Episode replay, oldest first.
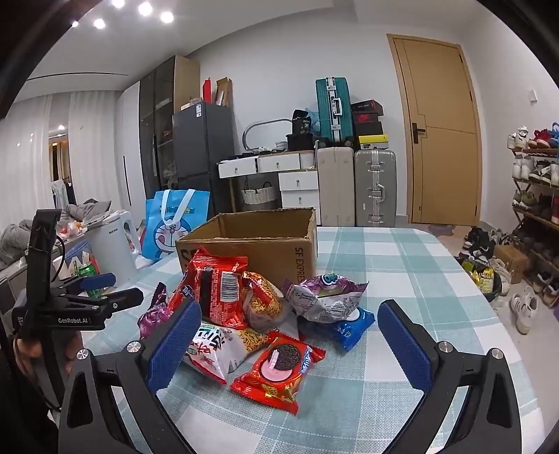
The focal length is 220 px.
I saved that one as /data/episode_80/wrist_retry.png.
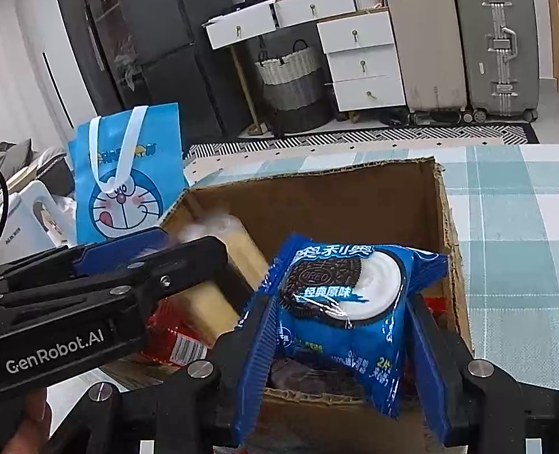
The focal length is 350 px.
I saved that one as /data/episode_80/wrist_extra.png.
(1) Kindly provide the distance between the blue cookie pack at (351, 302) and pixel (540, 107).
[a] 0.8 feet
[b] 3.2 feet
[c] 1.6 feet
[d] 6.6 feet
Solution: [d] 6.6 feet
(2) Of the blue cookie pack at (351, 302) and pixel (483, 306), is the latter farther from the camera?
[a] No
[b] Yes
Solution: [b] Yes
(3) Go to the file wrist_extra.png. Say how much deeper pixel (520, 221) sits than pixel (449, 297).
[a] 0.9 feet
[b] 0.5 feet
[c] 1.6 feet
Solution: [b] 0.5 feet
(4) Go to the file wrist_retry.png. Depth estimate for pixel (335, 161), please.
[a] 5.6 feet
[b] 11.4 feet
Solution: [a] 5.6 feet
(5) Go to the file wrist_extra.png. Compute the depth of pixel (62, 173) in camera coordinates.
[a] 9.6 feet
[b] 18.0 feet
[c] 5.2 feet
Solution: [c] 5.2 feet
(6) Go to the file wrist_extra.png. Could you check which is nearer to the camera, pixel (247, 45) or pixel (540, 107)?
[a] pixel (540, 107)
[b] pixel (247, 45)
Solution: [a] pixel (540, 107)
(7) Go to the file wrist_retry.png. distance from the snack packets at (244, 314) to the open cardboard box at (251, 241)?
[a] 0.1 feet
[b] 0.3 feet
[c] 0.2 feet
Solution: [b] 0.3 feet
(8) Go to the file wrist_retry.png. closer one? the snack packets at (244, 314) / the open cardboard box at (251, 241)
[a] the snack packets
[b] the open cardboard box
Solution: [a] the snack packets
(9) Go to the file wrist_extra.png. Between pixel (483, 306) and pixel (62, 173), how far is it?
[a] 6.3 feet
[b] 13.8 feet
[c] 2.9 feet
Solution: [a] 6.3 feet
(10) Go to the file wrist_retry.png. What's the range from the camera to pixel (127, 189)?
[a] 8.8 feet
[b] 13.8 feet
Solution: [a] 8.8 feet
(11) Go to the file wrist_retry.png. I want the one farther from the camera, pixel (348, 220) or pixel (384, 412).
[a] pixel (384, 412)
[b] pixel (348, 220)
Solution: [b] pixel (348, 220)
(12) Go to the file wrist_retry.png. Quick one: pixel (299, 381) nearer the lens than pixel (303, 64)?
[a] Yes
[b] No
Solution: [a] Yes
